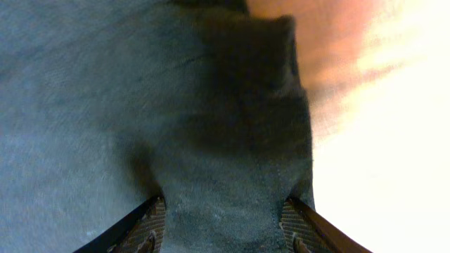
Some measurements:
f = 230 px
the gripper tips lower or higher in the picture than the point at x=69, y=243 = higher
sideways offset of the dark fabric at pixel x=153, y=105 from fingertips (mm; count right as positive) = -24
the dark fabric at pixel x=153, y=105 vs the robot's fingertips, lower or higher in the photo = higher
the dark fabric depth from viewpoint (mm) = 81
